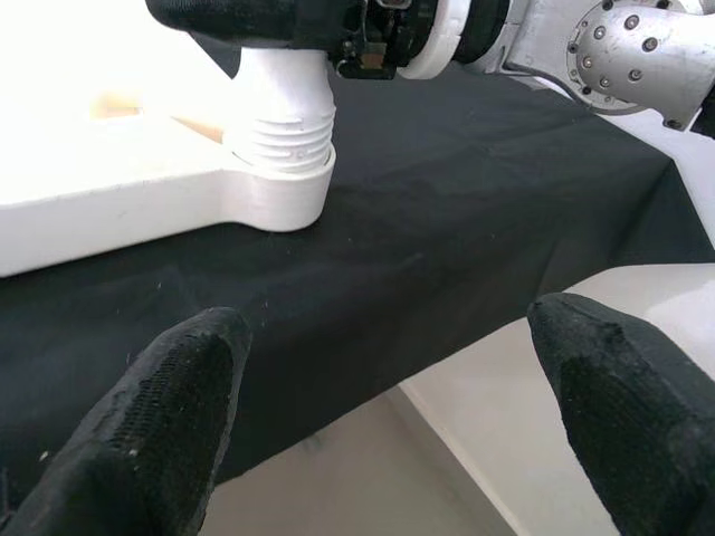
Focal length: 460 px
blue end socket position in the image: No blue end socket visible.
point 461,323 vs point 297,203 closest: point 297,203
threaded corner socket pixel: 285,168
